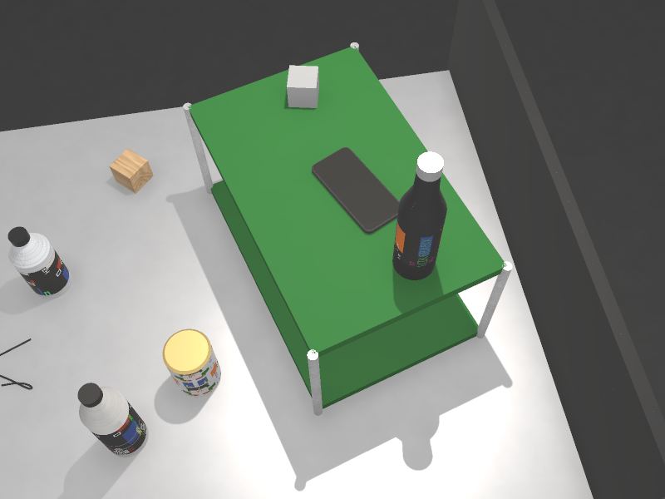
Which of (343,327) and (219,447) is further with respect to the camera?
(219,447)

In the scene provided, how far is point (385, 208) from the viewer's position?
1071 millimetres

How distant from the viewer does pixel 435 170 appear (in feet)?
2.721

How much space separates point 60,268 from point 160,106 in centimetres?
139.4

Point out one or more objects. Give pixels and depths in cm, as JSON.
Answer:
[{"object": "phone", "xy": [357, 190], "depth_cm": 108.8}, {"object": "cube", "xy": [131, 170], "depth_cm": 135.3}]

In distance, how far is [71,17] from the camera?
275.6 cm

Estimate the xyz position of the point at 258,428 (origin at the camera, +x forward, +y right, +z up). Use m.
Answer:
(1.161, -0.116, -0.283)

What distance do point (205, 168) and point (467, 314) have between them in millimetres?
527

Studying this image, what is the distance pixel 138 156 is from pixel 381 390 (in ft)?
2.042

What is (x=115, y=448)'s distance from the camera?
3.599 feet

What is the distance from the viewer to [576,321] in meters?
1.061

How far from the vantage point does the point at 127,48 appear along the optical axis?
2.671m

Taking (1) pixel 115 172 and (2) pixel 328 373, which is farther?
(1) pixel 115 172

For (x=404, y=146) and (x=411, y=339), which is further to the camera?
(x=411, y=339)

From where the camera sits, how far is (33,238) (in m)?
1.181

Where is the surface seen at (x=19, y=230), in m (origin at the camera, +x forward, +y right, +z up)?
(1.160, -0.494, 0.030)

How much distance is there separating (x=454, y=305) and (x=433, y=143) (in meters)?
0.360

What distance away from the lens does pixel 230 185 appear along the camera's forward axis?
110.5 cm
